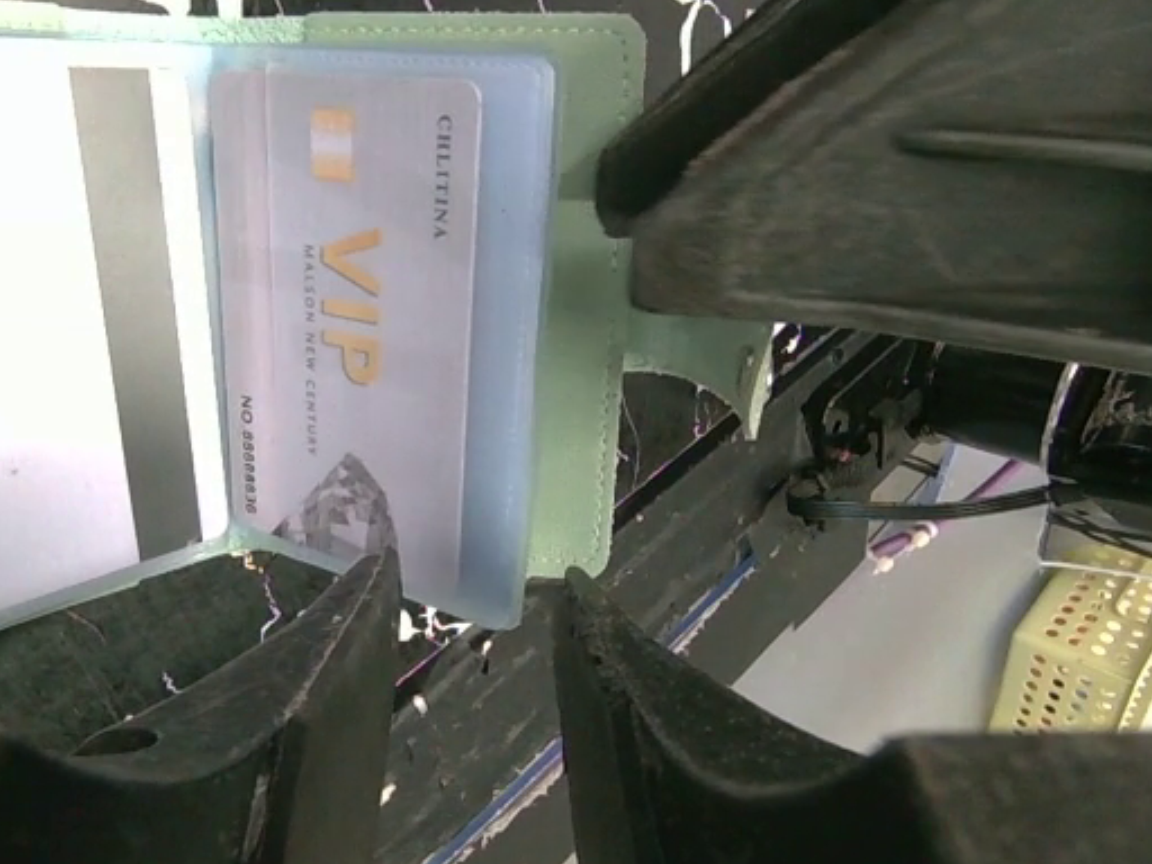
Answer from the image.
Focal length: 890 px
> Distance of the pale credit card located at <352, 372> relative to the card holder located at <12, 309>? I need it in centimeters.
5.3 centimeters.
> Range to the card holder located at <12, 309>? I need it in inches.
5.4 inches.
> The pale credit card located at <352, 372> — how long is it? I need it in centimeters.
8.2 centimeters.
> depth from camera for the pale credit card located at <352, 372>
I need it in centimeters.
14.9 centimeters.
